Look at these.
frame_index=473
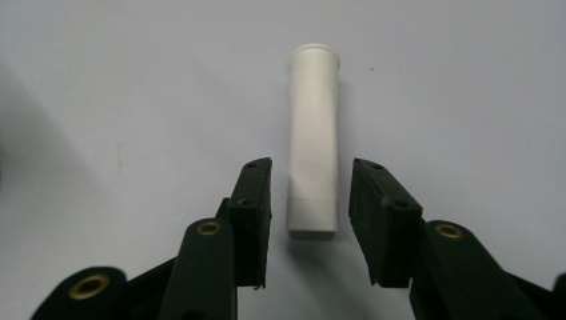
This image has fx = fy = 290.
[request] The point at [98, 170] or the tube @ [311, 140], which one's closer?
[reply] tube @ [311, 140]
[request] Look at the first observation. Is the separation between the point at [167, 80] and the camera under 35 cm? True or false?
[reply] true
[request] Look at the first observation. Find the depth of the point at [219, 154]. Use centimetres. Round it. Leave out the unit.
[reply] 14
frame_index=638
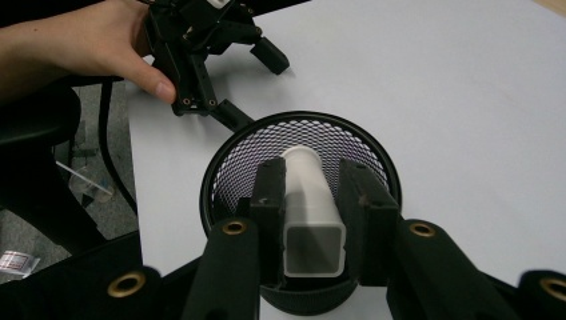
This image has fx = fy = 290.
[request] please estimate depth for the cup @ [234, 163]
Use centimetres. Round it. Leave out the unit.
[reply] 16
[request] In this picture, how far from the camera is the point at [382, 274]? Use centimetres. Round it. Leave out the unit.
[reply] 7
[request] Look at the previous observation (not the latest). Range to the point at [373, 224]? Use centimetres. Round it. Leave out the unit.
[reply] 8
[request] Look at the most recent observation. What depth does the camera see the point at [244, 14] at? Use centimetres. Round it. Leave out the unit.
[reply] 29
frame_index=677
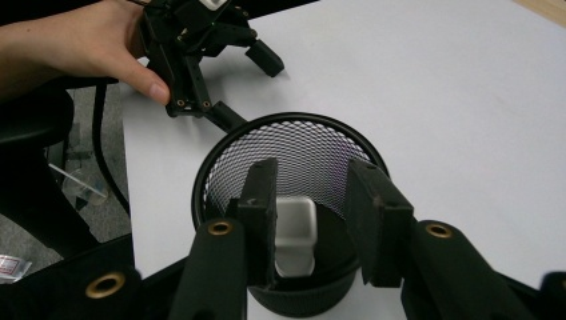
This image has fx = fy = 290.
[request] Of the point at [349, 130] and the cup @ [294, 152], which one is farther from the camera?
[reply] cup @ [294, 152]
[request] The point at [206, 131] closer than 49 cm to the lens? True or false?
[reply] true
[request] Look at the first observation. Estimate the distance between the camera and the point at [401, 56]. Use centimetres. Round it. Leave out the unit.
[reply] 17
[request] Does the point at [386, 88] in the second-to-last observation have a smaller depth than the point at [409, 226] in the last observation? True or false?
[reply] false
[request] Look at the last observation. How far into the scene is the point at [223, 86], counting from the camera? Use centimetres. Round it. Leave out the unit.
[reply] 33
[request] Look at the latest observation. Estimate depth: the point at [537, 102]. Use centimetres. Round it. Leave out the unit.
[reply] 27
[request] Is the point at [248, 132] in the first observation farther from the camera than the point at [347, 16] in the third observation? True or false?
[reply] false
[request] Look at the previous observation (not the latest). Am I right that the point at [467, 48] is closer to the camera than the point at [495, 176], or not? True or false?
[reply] false
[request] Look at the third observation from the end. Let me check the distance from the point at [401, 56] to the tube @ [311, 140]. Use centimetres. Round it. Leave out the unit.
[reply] 11
